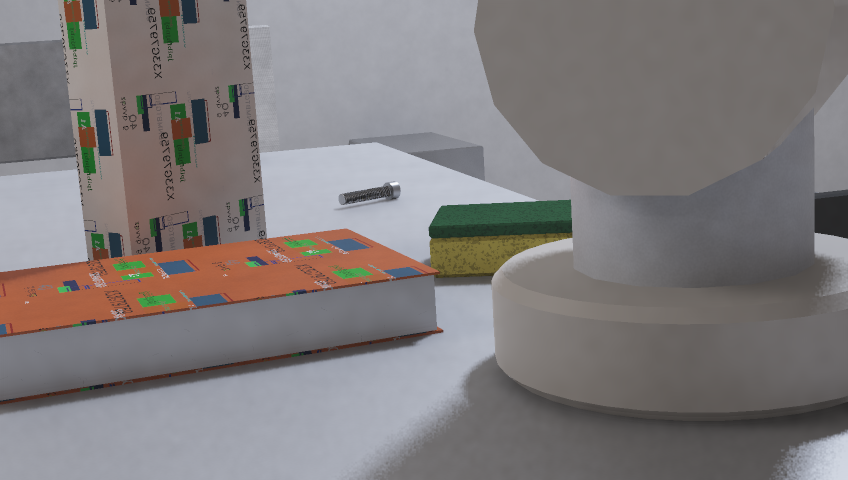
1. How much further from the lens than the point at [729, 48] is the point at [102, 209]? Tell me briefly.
That's about 223 mm.
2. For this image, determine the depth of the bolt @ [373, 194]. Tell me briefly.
Approximately 816 mm.
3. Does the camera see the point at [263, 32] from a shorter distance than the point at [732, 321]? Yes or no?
no
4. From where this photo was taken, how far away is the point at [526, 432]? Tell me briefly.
The camera is 354 mm from the point at [526, 432].
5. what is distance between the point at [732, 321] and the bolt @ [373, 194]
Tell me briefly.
About 491 mm apart.
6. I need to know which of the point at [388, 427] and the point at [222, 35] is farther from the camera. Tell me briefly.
The point at [222, 35] is the farther one.
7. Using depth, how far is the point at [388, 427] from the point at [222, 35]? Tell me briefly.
Looks like 287 mm.
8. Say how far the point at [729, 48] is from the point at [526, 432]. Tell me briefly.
Around 126 mm.
